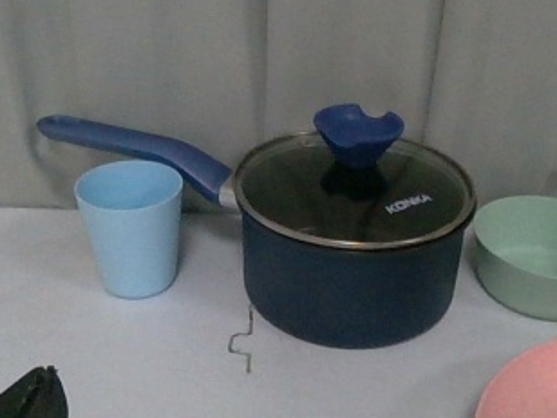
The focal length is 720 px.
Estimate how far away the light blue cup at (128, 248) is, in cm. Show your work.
Actual size ≈ 10.3 cm
Endpoints: (128, 161), (128, 297)
Size in pixels = 297 − 161 = 136 px
Depth = focal length × actual size / size in pixels = 720 × 10.3 / 136 = 54.5 cm
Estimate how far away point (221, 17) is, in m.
0.534
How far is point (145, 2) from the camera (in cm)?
52.5
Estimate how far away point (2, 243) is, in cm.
60.8
